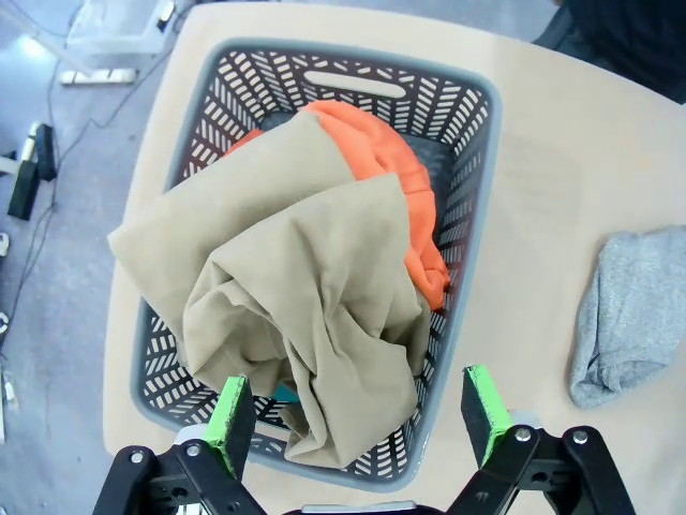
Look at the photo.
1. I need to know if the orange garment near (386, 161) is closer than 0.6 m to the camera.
yes
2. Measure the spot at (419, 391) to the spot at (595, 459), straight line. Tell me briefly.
About 0.208 m apart.
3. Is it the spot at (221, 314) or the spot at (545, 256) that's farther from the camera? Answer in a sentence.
That would be the spot at (545, 256).
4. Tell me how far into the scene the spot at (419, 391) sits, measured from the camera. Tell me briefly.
Around 0.277 m.
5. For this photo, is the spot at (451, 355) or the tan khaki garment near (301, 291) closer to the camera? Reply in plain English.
The tan khaki garment near (301, 291), by the look of it.
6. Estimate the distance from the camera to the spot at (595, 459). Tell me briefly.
0.075 m from the camera.
